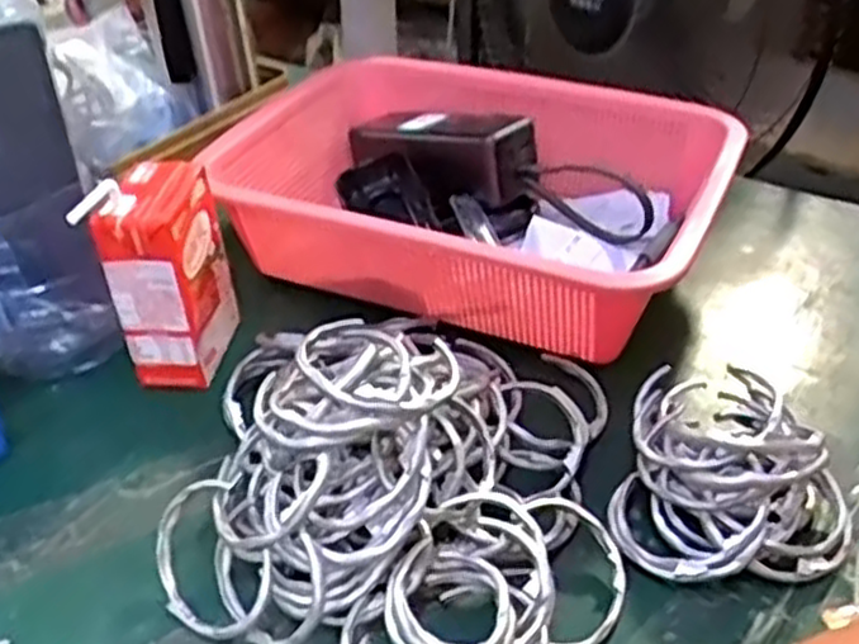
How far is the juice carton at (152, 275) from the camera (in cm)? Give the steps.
Endpoints: (111, 179), (206, 388)
Real size ≈ 12.5 cm
Size in the image = sqrt((206 - 111)^2 + (388 - 179)^2) = 230 px
Focal length ≈ 900 px
Distance from the camera = focal length * real size / size in the image = 900 * 12.5 / 230 = 48.9 cm
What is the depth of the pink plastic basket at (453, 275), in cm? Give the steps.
Endpoints: (220, 136), (694, 261)
Real size ≈ 31.2 cm
Size in the image = sqrt((694 - 220)^2 + (261 - 136)^2) = 490 px
Distance from the camera = focal length * real size / size in the image = 900 * 31.2 / 490 = 57.3 cm
